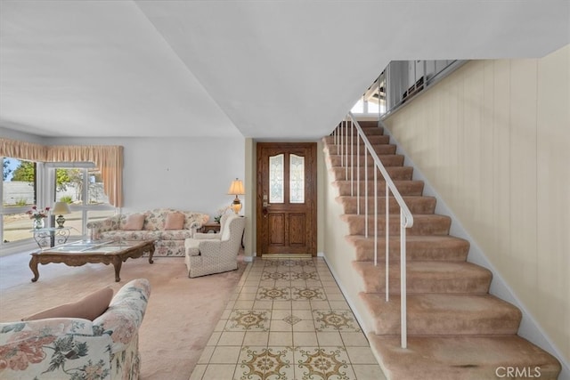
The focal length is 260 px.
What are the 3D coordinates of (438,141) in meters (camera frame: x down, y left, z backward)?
(-0.55, -1.76, -2.98)

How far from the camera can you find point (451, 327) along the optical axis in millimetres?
1872

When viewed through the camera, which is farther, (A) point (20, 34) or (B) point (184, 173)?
(B) point (184, 173)

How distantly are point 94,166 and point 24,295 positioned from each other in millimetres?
3598

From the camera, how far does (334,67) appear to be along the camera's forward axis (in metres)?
1.90

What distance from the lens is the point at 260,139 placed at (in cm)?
482

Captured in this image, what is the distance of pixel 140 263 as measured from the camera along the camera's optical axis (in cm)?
466

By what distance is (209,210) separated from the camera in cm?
606

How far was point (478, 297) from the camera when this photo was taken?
2.09 metres

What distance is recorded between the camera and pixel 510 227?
200cm

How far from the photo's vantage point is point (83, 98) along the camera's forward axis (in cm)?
368

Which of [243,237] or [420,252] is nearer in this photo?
[420,252]

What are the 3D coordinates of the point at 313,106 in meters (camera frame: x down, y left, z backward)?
(-0.92, -0.32, -2.85)

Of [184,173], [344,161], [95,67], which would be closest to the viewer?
[95,67]

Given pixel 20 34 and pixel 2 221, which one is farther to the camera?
pixel 2 221

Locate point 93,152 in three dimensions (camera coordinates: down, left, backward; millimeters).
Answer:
(-865, 4416, -6020)

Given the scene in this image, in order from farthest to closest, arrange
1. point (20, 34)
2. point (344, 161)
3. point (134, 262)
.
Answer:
point (134, 262), point (344, 161), point (20, 34)

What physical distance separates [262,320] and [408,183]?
2329mm

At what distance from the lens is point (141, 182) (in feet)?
20.1

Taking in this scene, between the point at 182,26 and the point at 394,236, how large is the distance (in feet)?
8.37

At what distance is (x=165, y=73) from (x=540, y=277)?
12.4ft

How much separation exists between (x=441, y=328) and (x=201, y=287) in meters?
2.82

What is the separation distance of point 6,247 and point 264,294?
5825 millimetres
